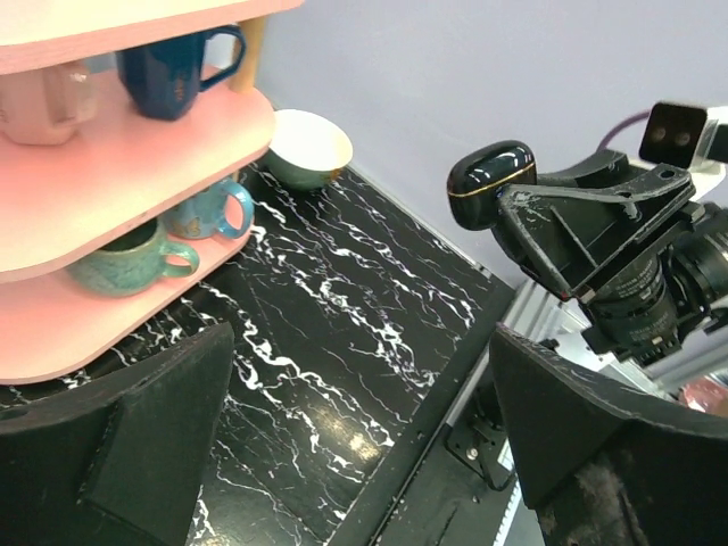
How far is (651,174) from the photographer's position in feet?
0.88

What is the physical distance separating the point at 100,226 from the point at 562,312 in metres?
0.74

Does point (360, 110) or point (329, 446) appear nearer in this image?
point (329, 446)

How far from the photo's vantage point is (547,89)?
2.174ft

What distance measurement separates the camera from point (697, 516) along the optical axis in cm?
6.0

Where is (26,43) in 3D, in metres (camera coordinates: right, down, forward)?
(-0.170, -0.117, 0.220)

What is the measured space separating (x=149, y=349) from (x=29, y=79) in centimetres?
29.7

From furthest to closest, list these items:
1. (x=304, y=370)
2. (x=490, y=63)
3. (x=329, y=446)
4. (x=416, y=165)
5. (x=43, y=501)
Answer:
1. (x=416, y=165)
2. (x=490, y=63)
3. (x=304, y=370)
4. (x=329, y=446)
5. (x=43, y=501)

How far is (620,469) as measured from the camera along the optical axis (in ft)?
0.24

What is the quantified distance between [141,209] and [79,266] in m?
0.12

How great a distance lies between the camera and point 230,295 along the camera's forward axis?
59.4 cm

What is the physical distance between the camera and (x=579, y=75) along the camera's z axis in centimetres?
63.2

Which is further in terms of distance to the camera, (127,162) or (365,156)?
(365,156)

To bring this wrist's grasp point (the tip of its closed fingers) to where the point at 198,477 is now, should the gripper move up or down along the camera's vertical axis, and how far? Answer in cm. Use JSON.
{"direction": "down", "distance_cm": 3.5}

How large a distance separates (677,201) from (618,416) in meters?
0.24

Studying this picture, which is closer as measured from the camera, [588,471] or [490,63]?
[588,471]

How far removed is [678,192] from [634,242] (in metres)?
0.04

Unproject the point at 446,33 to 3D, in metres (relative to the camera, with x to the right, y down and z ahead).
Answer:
(0.128, -0.386, 0.697)

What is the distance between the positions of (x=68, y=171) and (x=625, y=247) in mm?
440

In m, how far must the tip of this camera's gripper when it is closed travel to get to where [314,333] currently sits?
0.47

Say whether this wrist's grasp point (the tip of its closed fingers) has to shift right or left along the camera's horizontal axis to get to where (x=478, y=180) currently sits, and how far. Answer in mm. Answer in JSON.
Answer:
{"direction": "right", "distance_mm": 63}

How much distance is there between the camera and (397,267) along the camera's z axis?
74.0 cm

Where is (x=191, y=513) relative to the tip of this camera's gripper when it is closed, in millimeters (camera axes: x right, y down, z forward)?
(-44, 43, -33)

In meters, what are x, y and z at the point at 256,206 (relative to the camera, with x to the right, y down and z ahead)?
(-0.174, -0.113, 0.707)

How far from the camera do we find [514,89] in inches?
27.09

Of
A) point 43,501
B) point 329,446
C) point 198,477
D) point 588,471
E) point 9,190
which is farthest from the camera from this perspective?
point 329,446

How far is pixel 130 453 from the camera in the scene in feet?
0.28
